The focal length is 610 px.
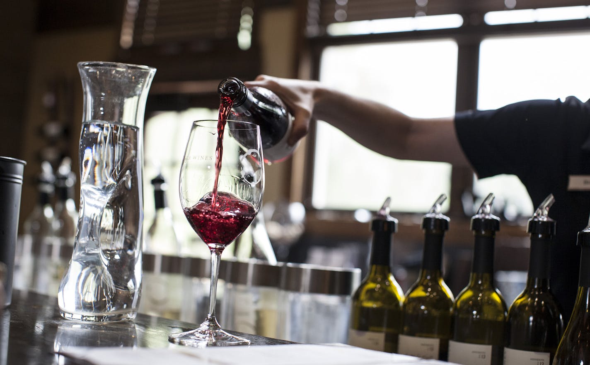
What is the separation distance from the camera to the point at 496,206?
3350 millimetres

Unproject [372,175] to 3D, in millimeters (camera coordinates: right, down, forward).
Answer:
(506, -44, 3980)

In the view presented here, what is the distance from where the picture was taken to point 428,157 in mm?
1185

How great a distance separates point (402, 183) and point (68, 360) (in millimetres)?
3467

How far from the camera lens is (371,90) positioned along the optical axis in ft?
13.2

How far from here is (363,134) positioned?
3.85 ft

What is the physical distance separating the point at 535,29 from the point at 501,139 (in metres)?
2.80

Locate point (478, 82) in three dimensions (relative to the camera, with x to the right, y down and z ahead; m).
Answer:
(1.10, -0.60, 3.68)

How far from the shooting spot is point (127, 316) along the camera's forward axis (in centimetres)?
76

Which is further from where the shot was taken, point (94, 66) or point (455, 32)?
point (455, 32)

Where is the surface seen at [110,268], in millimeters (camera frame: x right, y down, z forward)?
(-226, 105, 750)

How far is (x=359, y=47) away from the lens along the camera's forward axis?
4.12 meters

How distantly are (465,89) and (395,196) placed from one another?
0.78 meters

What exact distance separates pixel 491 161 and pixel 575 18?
2782mm

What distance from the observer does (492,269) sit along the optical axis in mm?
717

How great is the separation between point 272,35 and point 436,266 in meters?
3.88

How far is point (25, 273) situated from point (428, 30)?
3.11 m

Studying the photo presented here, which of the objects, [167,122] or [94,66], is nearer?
[94,66]

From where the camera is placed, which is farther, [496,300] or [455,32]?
[455,32]

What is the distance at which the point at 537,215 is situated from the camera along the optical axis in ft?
2.25

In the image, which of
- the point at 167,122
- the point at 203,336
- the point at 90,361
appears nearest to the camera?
the point at 90,361

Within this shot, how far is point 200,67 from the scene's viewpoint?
468cm

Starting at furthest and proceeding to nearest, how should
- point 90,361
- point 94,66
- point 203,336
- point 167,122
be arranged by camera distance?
point 167,122 > point 94,66 > point 203,336 > point 90,361
